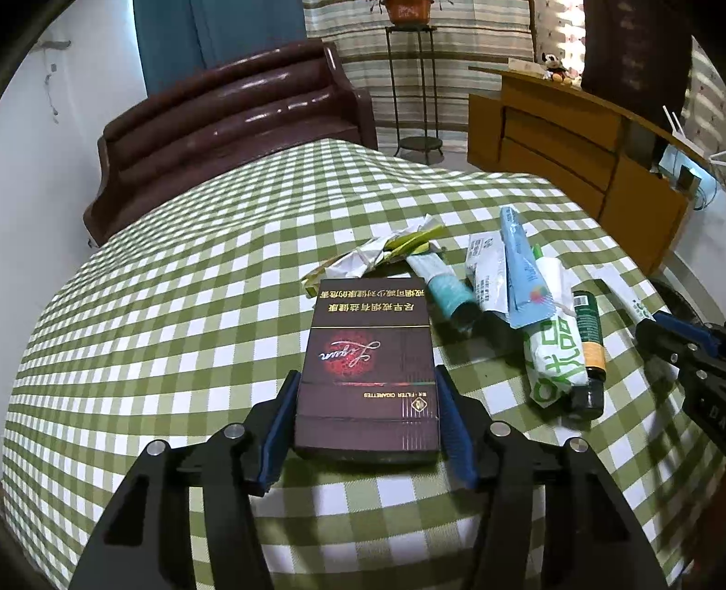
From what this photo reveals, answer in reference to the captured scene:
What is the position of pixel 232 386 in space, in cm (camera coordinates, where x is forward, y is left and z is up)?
(14.3, 7.5, -5.2)

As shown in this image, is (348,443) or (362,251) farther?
(362,251)

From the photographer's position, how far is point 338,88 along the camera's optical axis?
146.2 cm

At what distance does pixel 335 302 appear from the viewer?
138 millimetres

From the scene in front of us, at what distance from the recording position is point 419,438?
0.293 feet

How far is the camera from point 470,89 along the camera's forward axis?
1392 mm

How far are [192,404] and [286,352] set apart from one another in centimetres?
6.9

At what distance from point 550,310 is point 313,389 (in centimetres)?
10.9

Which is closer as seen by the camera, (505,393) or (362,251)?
(505,393)

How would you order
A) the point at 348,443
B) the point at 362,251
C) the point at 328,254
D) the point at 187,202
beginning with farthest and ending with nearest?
the point at 187,202
the point at 328,254
the point at 362,251
the point at 348,443

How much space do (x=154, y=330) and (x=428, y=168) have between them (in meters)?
0.41

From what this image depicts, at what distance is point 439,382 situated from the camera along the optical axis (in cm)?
10.4

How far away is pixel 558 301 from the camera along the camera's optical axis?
115 millimetres

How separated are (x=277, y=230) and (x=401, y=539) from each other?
0.764ft

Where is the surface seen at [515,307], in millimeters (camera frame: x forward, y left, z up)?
(119, -72, -5)

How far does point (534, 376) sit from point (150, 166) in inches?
86.08

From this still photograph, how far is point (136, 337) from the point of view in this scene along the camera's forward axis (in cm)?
17.8

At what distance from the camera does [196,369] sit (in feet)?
0.50

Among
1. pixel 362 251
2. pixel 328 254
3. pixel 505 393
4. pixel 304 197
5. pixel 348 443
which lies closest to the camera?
pixel 348 443

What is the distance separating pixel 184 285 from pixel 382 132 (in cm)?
200.5

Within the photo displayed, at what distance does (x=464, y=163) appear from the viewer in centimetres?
162.9

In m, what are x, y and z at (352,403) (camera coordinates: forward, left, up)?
(0.102, 0.004, -0.041)

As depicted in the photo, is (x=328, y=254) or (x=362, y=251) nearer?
(x=362, y=251)
